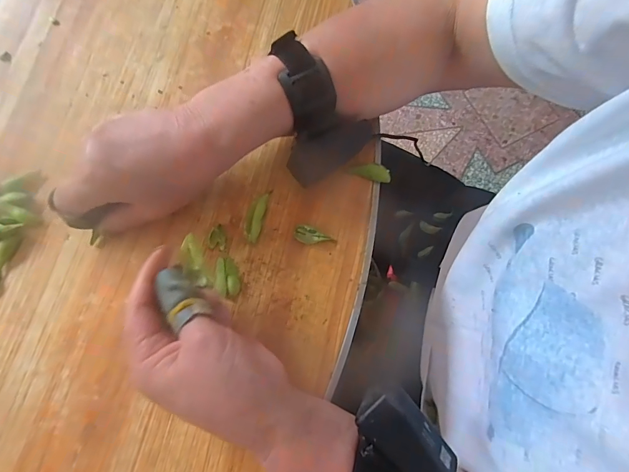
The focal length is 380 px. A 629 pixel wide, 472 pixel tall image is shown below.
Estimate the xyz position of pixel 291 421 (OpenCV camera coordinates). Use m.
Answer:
(-0.014, 0.111, 0.228)

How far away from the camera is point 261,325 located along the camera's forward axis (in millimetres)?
300

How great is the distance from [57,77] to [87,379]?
0.871 feet

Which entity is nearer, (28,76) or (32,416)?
(32,416)

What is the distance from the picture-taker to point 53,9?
0.366m

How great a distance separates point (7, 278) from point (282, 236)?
0.218 m

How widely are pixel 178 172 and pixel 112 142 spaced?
45 millimetres

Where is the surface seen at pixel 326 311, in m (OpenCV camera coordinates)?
(0.010, 0.060, 0.303)

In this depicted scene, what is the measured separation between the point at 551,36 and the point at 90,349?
14.96 inches

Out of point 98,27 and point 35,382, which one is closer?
point 35,382

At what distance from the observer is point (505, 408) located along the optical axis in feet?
0.812

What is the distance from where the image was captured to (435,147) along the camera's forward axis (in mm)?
1141

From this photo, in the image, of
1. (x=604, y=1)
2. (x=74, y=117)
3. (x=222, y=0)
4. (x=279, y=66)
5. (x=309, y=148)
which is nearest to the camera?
(x=604, y=1)

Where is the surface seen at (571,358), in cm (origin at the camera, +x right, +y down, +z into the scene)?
(14.8, 7.1, 21.9)

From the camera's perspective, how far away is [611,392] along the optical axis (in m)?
0.195

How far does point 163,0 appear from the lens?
37.0cm

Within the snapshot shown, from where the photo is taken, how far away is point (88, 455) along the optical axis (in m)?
0.270

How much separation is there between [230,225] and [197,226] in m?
0.027

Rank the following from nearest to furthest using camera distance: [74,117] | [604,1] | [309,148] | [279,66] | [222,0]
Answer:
[604,1], [279,66], [309,148], [74,117], [222,0]

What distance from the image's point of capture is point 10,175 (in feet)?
1.039

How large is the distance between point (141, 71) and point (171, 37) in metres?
0.044

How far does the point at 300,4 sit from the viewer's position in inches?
14.82
